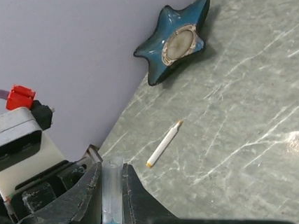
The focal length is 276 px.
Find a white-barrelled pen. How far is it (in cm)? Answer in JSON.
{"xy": [165, 143], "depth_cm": 54.8}
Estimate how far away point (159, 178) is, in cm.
53.4
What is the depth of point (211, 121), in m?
0.49
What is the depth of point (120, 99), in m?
0.73
